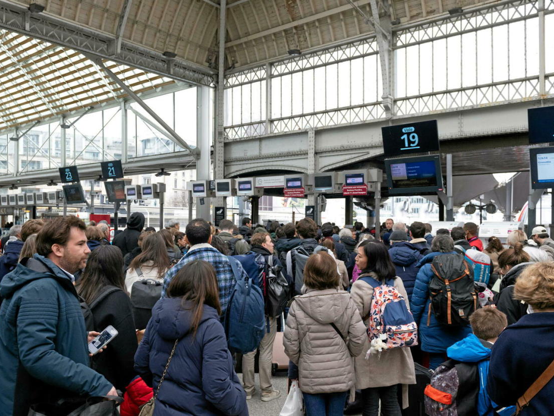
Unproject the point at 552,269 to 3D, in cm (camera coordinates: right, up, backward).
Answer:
(127, -28, -221)

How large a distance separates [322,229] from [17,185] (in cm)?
4121

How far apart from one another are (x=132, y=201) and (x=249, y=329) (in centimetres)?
4502

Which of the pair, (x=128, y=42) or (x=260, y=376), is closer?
(x=260, y=376)

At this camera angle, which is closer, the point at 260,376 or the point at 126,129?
the point at 260,376

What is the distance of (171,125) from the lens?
1045 inches

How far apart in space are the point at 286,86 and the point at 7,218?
27.6 meters

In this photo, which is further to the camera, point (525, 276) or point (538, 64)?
point (538, 64)

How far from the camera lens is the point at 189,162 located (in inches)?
1045

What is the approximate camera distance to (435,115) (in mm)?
17446

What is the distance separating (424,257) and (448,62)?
1545 cm

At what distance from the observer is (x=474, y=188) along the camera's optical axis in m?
30.3

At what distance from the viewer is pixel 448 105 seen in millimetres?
17714

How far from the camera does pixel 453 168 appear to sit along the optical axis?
2390 cm

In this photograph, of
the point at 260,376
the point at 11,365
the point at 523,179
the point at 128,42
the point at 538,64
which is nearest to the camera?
the point at 11,365

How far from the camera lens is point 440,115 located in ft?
56.9

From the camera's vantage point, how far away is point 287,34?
21.8 m

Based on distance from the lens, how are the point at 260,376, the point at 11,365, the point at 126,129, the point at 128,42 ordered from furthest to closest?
the point at 126,129 > the point at 128,42 > the point at 260,376 > the point at 11,365

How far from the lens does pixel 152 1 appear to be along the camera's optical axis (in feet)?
68.3

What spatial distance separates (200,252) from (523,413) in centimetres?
227

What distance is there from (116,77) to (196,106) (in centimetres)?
531

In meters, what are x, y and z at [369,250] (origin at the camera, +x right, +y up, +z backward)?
(0.73, -0.34, -3.75)

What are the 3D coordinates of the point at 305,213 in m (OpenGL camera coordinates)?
(1.20, -0.22, -19.93)
